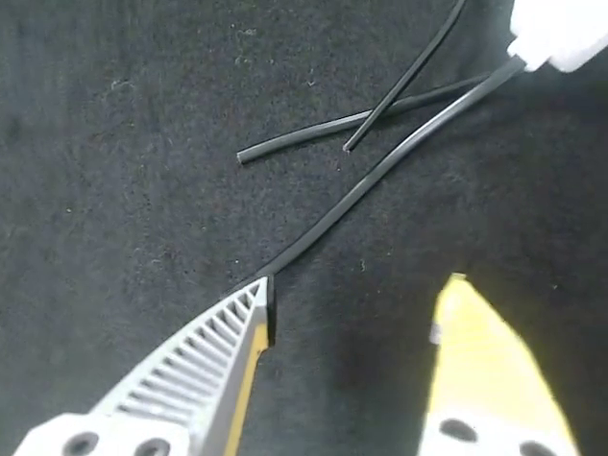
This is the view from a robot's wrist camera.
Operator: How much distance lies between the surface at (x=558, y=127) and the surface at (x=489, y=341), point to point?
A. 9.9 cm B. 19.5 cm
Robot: A
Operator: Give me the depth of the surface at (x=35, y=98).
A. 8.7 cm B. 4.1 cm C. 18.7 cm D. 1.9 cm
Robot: C
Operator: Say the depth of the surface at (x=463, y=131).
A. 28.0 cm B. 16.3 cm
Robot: B
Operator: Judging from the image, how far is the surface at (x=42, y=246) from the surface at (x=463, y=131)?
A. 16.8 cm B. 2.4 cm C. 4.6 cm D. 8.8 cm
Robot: A
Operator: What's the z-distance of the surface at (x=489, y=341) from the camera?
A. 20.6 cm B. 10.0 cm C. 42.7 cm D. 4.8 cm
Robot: B
